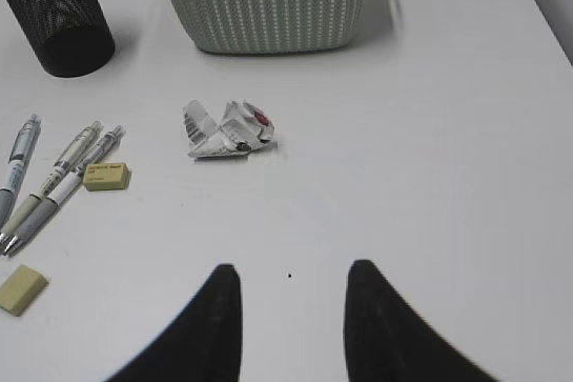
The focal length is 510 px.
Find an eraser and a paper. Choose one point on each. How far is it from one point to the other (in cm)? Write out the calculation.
Eraser: at (25, 284), depth ~ 36.2 cm
Paper: at (245, 131), depth ~ 43.7 cm
Gap across the image ~ 18.6 cm
Depth gap = 43.7 - 36.2 = 7.5 cm
Distance = sqrt(gap across the image**2 + depth gap**2) = sqrt(18.6**2 + 7.5**2) = 20.1 cm
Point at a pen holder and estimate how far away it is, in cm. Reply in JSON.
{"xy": [53, 2], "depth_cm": 45.7}
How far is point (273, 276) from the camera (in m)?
0.368
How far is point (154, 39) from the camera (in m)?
0.543
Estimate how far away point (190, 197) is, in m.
0.415
